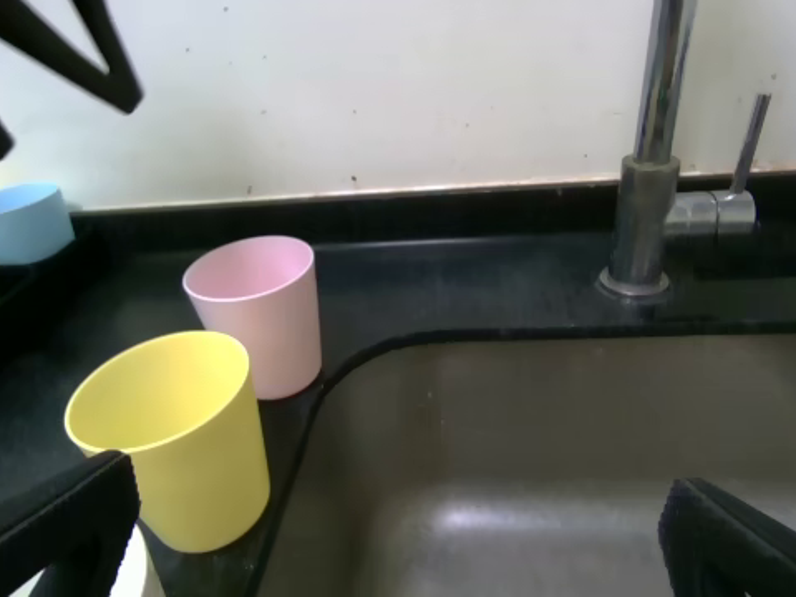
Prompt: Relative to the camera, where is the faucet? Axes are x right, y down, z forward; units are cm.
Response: (16.8, -5.9, 35.6)

